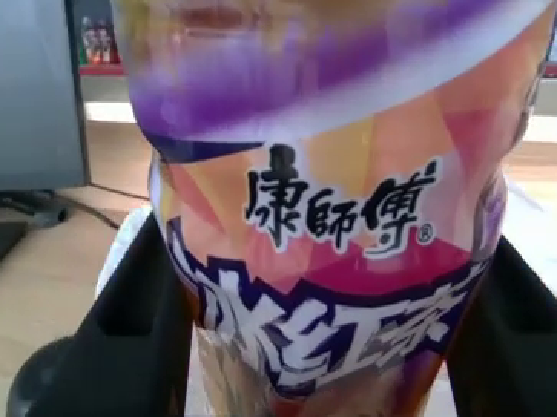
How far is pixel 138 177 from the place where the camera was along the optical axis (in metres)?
0.630

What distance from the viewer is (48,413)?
0.067m

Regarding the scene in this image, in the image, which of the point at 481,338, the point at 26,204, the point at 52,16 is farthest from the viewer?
the point at 26,204

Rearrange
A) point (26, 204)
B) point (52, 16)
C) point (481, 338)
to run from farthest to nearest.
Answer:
point (26, 204) → point (52, 16) → point (481, 338)

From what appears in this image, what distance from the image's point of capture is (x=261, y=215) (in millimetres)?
69

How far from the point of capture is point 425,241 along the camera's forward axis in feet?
0.235

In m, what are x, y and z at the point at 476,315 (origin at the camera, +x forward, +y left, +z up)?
(0.090, -0.035, -0.019)

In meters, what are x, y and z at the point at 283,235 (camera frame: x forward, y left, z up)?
(0.070, 0.000, -0.004)

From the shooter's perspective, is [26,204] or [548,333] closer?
[548,333]

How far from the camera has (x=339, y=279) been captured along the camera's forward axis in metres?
0.073

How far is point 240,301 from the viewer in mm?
79

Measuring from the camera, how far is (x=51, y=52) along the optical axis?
1.515ft

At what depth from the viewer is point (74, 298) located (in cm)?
49.4

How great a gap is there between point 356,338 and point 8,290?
0.529 meters

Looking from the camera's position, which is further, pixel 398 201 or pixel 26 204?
pixel 26 204

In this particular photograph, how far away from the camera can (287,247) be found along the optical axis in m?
0.071

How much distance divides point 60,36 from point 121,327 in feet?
1.485

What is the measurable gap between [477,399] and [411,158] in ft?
0.158

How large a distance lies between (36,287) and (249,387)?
496 millimetres

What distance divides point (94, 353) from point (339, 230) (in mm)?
41

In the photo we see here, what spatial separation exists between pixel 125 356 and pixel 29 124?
18.42 inches

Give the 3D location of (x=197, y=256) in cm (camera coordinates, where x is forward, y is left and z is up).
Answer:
(7.8, 1.3, -0.8)

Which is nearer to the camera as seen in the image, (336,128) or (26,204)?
(336,128)
